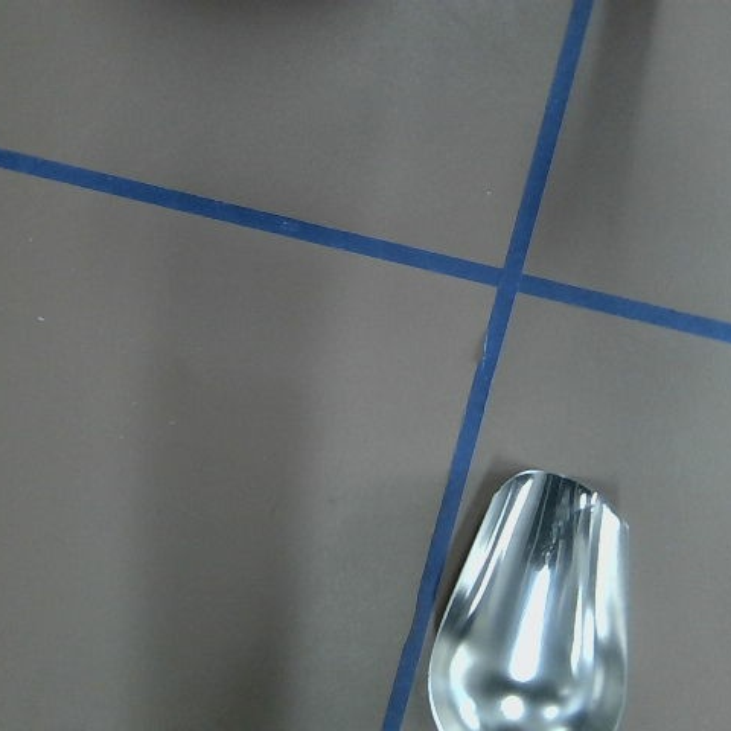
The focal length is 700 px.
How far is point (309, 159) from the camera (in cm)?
37.2
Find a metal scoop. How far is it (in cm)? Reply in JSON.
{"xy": [529, 648], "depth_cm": 36.3}
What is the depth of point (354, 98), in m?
0.369
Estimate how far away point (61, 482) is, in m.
0.390
